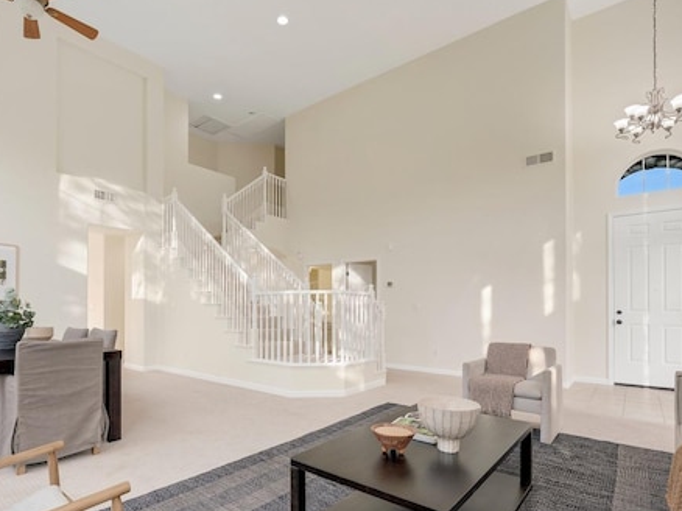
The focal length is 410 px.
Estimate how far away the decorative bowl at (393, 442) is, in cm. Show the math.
Endpoints: (372, 433), (415, 433)
Real size ≈ 20.6 cm
Apparent size = 415 - 372 = 43 px
Distance = focal length * real size / apparent size = 410 * 20.6 / 43 = 196.4 cm
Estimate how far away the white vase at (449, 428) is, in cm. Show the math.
Endpoints: (417, 409), (481, 409)
Real size ≈ 31.3 cm
Apparent size = 481 - 417 = 64 px
Distance = focal length * real size / apparent size = 410 * 31.3 / 64 = 200.5 cm
